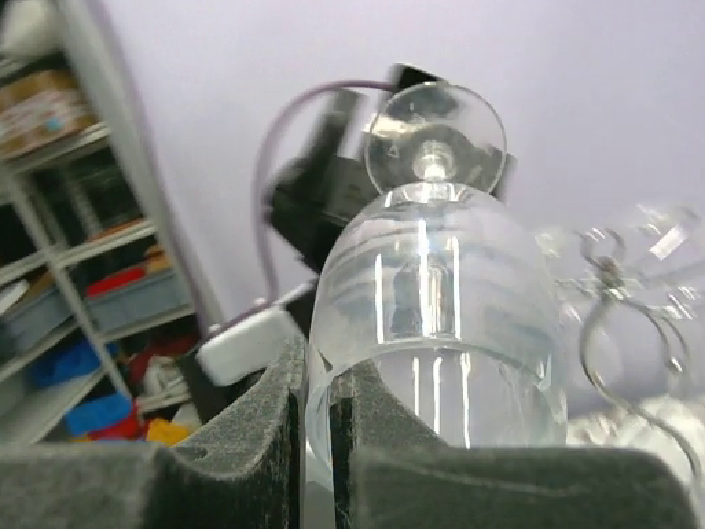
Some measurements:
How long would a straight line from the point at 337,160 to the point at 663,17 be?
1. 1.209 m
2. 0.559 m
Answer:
2. 0.559 m
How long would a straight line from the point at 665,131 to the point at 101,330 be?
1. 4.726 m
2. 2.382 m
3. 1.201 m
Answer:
2. 2.382 m
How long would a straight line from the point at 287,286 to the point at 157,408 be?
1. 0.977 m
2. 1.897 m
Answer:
2. 1.897 m
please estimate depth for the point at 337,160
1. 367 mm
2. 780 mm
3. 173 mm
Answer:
1. 367 mm
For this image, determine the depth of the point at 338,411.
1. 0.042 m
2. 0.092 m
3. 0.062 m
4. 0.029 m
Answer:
2. 0.092 m
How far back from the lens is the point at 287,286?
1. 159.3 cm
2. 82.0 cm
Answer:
2. 82.0 cm
